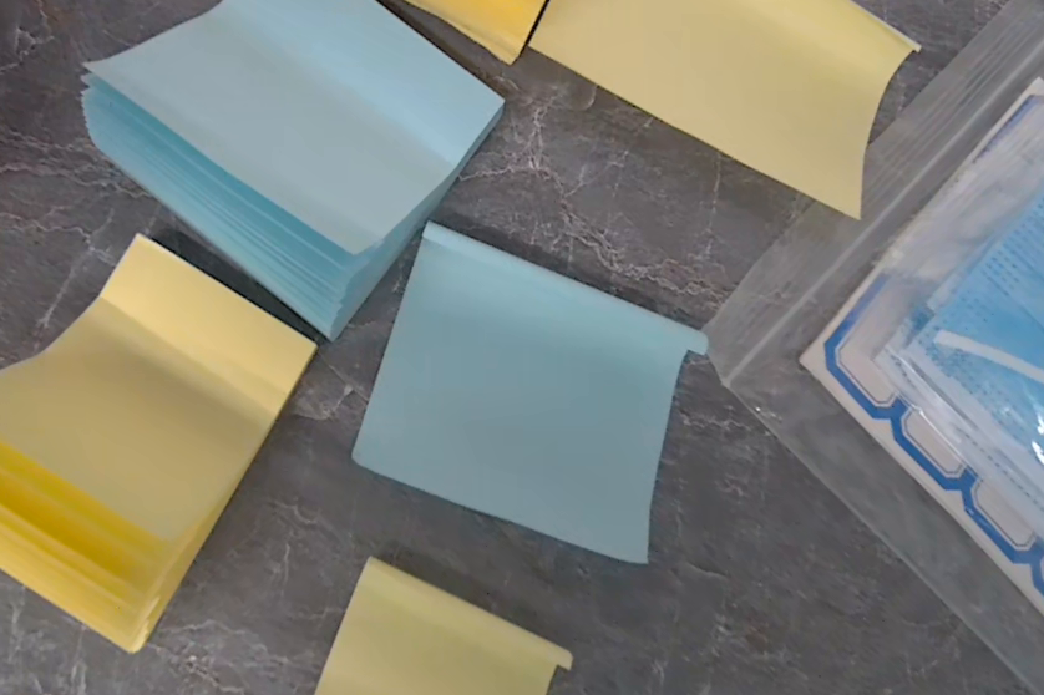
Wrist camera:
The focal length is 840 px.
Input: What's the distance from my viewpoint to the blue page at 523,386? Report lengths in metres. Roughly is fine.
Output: 0.23 m.
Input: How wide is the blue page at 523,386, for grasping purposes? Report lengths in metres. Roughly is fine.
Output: Around 0.08 m, I'd say.
